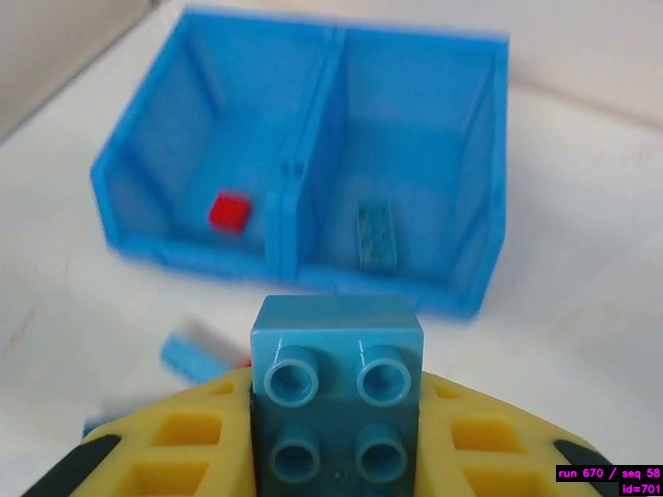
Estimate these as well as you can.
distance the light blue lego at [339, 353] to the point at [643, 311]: 15 inches
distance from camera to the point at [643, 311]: 14 inches
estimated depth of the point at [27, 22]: 20 inches
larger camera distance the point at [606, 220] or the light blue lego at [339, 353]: the point at [606, 220]
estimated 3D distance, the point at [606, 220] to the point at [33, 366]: 21 inches
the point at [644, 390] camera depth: 13 inches
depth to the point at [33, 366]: 14 inches
